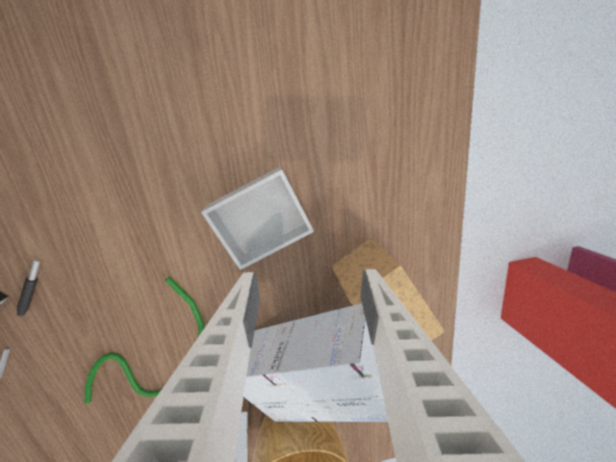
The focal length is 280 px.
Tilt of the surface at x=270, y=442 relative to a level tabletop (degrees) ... 84 degrees
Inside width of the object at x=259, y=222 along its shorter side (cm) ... 5.0 centimeters
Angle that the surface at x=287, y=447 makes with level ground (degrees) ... 88 degrees
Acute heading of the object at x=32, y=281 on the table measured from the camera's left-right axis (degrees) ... 62 degrees
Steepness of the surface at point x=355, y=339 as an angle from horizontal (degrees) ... 90 degrees
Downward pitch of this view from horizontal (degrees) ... 69 degrees
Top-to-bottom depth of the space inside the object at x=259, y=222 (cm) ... 2.0 centimeters
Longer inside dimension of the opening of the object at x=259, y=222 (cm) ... 6.3 centimeters
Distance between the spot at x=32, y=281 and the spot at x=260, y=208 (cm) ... 19.1 centimeters
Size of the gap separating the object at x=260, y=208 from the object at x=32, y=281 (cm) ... 13.8 centimeters
